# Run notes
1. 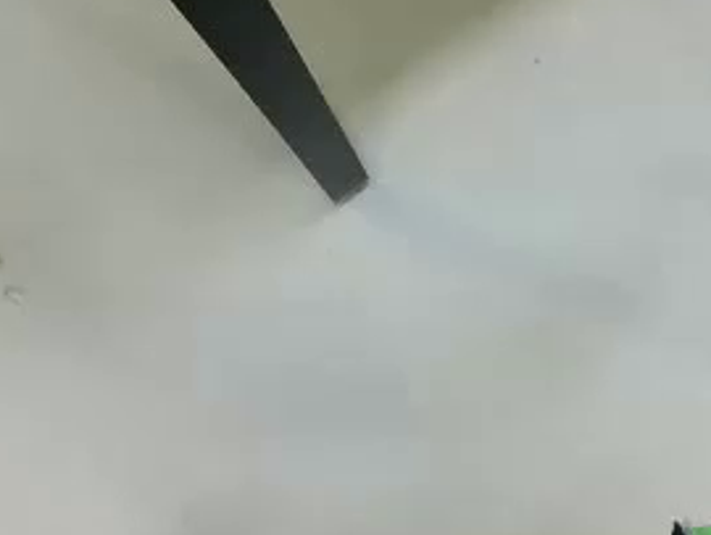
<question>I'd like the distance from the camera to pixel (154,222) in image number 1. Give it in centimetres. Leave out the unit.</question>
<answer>25</answer>
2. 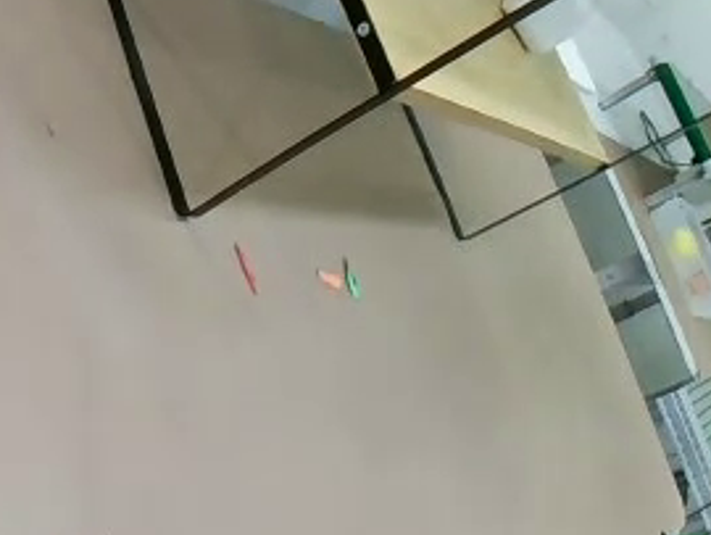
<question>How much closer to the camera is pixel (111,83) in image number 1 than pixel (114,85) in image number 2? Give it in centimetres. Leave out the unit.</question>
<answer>35</answer>
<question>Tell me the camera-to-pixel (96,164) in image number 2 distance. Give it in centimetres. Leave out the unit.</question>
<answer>55</answer>
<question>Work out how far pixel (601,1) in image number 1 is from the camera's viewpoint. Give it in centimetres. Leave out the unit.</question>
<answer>25</answer>
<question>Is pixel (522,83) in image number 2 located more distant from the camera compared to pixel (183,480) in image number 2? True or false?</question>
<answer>true</answer>
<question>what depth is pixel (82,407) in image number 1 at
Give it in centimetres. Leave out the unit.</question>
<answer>24</answer>
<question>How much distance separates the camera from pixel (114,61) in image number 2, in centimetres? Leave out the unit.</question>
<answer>61</answer>
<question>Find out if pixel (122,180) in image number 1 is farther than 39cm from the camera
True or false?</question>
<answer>false</answer>
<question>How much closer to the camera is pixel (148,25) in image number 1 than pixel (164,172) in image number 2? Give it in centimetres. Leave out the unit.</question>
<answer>35</answer>
